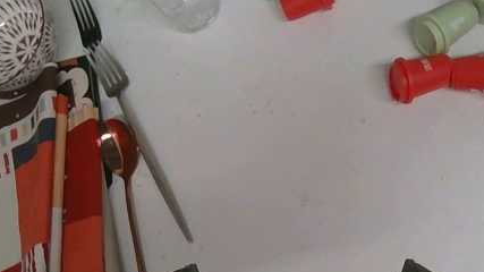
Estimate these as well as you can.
Operator: Tell me the distance from the camera to the cup at 440,27.
a: 34 centimeters
b: 71 centimeters
c: 16 centimeters
Robot: a
Operator: Between the cup at 440,27 and the fork at 112,78, what's the distance?
a: 30 centimeters
b: 54 centimeters
Robot: a
Operator: Can you estimate how wide the cup at 440,27 actually is? Roughly is fine.
Robot: 3 centimeters
